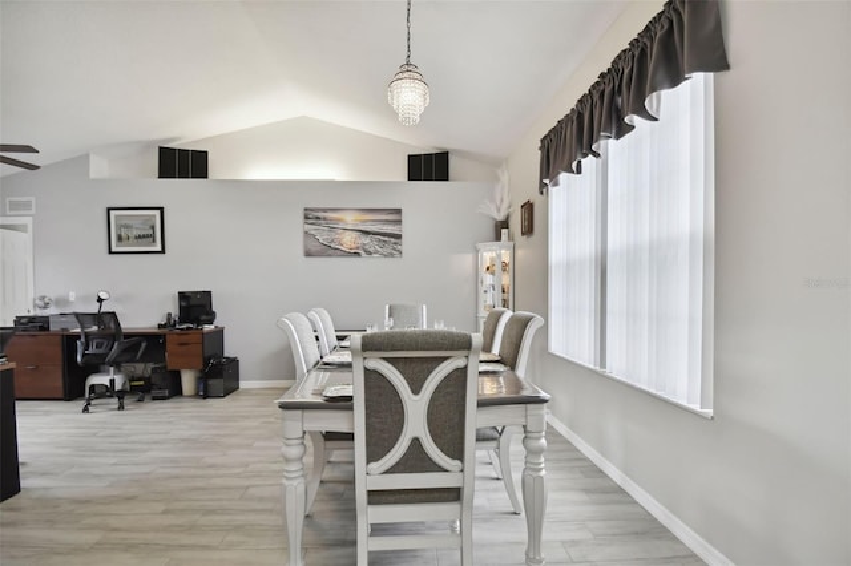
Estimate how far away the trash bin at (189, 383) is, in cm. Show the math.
Opposite edges: (189, 369), (189, 396)
Actual size ≈ 32.1 cm
Apparent size = 396 − 369 = 27 px
Focal length ≈ 400 px
Depth = focal length × actual size / apparent size = 400 × 32.1 / 27 = 475.6 cm
